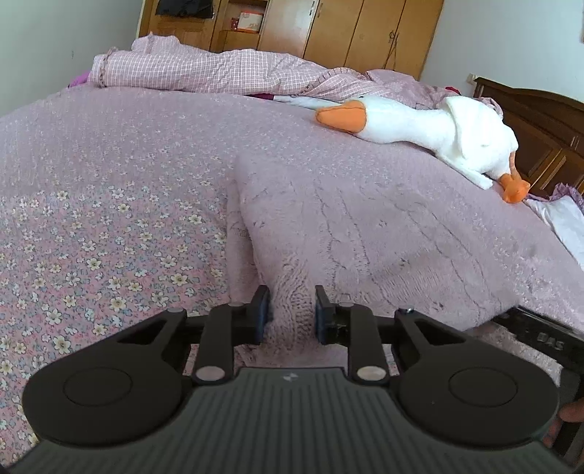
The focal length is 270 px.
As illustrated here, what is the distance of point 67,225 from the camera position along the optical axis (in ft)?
0.613

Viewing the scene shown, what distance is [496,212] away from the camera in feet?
1.797

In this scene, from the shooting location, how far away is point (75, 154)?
27.6 cm

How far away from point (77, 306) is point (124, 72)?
0.704 meters

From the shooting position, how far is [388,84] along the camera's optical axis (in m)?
1.094

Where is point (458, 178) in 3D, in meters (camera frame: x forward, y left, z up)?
(0.668, -0.478, 0.152)

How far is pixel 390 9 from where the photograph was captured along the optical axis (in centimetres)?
184.4

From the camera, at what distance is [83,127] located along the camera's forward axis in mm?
344

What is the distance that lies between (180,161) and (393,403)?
34.6 cm

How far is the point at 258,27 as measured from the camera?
199.3 centimetres

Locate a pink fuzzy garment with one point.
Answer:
(365,233)

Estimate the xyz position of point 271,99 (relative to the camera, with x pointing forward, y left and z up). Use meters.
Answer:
(0.798, 0.062, 0.417)

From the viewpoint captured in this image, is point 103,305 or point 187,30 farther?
point 187,30

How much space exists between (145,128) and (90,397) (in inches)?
17.60

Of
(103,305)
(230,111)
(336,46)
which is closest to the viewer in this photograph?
(103,305)

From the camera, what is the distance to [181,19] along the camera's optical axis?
2.043m

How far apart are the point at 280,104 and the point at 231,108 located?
0.204m
